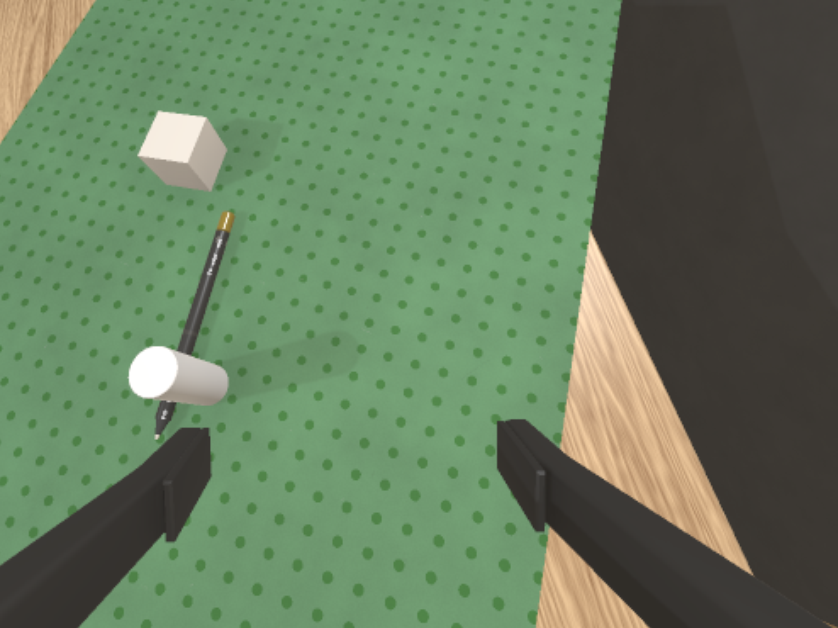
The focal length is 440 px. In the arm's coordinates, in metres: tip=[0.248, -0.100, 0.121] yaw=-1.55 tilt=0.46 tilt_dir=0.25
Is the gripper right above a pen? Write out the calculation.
Pen: pixel (199, 308)
Going straight down, the gripper lands at: (382, 439)
Gap right in the picture ≈ -0.106 m
Gap up in the picture ≈ 0.075 m
Picture right, in the arm's axes = (cos(yaw), sin(yaw)) = (cos(-1.55), sin(-1.55)) = (0.021, -1.000)
Picture up, in the arm's axes = (-sin(yaw), cos(yaw)) = (1.000, 0.021)
Move = gap right × picture right + gap up × picture up = -0.106 × (0.021, -1.000) + 0.075 × (1.000, 0.021) = (0.073, 0.108) m
Goal = tip + move = (0.248, -0.100) + (0.073, 0.108) = (0.321, 0.008) m
Distance to move = √(0.073² + 0.108²) = 0.130 m
Lined up (within 0.02 m)? 0.130 ≥ 0.02, so no
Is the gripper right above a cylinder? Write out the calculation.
Cylinder: pixel (177, 377)
Going straight down, the gripper lands at: (382, 439)
Gap right in the picture ≈ -0.087 m
Gap up in the picture ≈ 0.028 m
Picture right, in the arm's axes = (cos(yaw), sin(yaw)) = (cos(-1.55), sin(-1.55)) = (0.021, -1.000)
Picture up, in the arm's axes = (-sin(yaw), cos(yaw)) = (1.000, 0.021)
Move = gap right × picture right + gap up × picture up = -0.087 × (0.021, -1.000) + 0.028 × (1.000, 0.021) = (0.026, 0.088) m
Goal = tip + move = (0.248, -0.100) + (0.026, 0.088) = (0.274, -0.012) m
Distance to move = √(0.026² + 0.088²) = 0.092 m
Lined up (within 0.02 m)? 0.092 ≥ 0.02, so no
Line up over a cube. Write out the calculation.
Cube: pixel (184, 150)
Going straight down, the gripper lands at: (382, 439)
Gap right in the picture ≈ -0.115 m
Gap up in the picture ≈ 0.169 m
Picture right, in the arm's axes = (cos(yaw), sin(yaw)) = (cos(-1.55), sin(-1.55)) = (0.021, -1.000)
Picture up, in the arm's axes = (-sin(yaw), cos(yaw)) = (1.000, 0.021)
Move = gap right × picture right + gap up × picture up = -0.115 × (0.021, -1.000) + 0.169 × (1.000, 0.021) = (0.167, 0.119) m
Goal = tip + move = (0.248, -0.100) + (0.167, 0.119) = (0.415, 0.019) m
Distance to move = √(0.167² + 0.119²) = 0.205 m
Lined up to begin with (within 0.02 m)? 0.205 ≥ 0.02, so no
